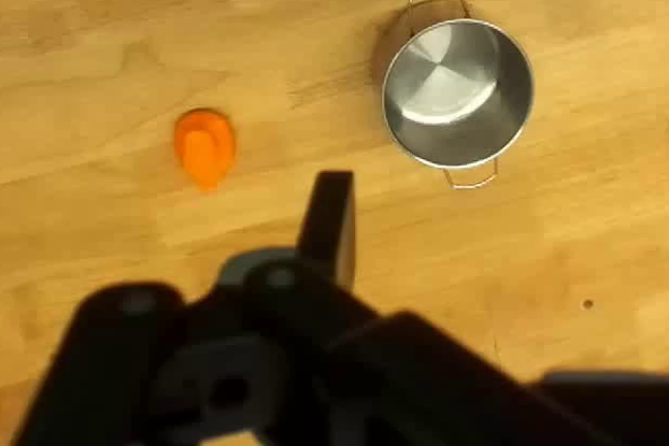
Not the length, the width: how wide is the duck?
[1] 2.2 cm [2] 4.0 cm
[2] 4.0 cm

What is the depth value of the pot?
[1] 54.1 cm [2] 161.0 cm [3] 93.3 cm
[1] 54.1 cm

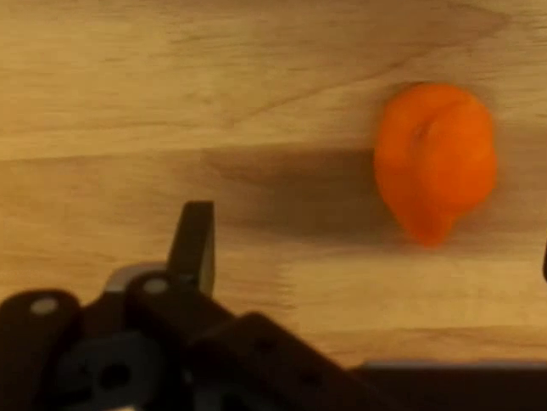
Not the length, the width: how wide is the orange rubber duck?
[1] 4.0 cm [2] 2.3 cm
[1] 4.0 cm

What is the depth value of the orange rubber duck?
[1] 72.6 cm [2] 17.5 cm [3] 8.6 cm [4] 35.7 cm
[2] 17.5 cm

